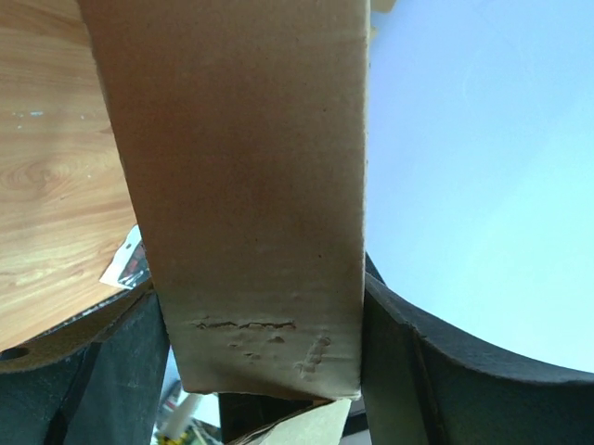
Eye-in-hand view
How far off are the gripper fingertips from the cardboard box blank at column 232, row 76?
roughly 8 cm
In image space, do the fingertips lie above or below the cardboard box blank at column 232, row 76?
below
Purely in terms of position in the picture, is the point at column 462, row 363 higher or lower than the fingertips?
lower
